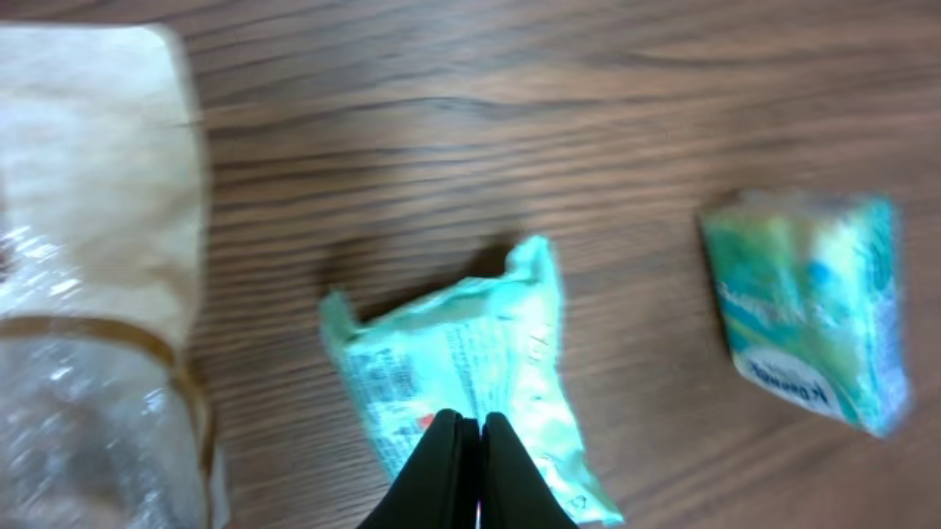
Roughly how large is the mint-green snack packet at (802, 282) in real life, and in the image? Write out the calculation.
True size ≈ 7.7 cm
Opposite edges: (795, 192), (813, 410)
Apparent size = √((813 - 795)² + (410 - 192)²) = 219 px
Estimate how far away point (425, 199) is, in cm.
15.7
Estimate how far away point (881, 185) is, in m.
0.198
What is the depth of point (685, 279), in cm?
18.7
